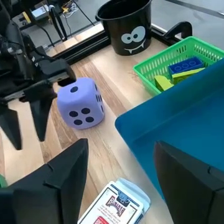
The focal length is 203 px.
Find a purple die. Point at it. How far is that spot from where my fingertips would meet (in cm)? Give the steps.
Where the fingertips would meet: pixel (121, 147), depth ≈ 10.9 cm
Purple die: pixel (80, 106), depth ≈ 38.5 cm
Ahead = object depth - fingertip depth = 38.5 - 10.9 = 27.6 cm
Right of the fingertips ≈ -5.1 cm
Down from the fingertips ≈ -3.0 cm
Total distance = √(ahead² + right² + down²) = √(27.6² + (-5.1)² + (-3.0)²) = 28.2 cm
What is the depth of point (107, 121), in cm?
43.0
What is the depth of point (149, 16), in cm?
51.2
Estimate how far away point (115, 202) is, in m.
0.29
